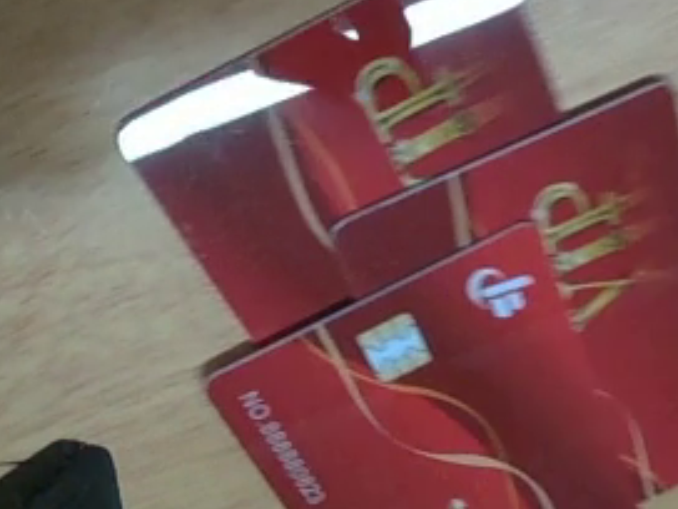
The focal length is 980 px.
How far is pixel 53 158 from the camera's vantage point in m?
0.121

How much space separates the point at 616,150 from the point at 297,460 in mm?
68

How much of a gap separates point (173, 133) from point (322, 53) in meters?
0.021

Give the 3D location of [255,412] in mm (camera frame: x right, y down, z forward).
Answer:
(-12, 23, 149)

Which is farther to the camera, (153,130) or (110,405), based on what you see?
(110,405)

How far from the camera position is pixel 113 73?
117mm

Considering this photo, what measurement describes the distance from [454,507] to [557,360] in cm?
3.3

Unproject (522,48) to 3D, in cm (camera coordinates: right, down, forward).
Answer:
(2.4, -2.7, 12.7)

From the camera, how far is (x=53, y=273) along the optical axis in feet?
0.426

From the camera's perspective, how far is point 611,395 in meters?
0.166

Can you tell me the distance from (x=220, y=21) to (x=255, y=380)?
0.179ft

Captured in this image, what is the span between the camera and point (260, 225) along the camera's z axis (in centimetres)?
13.3

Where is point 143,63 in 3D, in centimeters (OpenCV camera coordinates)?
(-2.3, -2.3, 11.7)

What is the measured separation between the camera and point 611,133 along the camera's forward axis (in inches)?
5.39

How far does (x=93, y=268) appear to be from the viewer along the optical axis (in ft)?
0.428

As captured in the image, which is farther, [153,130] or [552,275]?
[552,275]

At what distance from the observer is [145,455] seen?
5.92 inches

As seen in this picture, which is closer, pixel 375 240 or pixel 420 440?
pixel 375 240

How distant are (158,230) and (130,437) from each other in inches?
1.39

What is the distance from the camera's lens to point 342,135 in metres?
0.128

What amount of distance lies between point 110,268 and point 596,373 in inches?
3.20
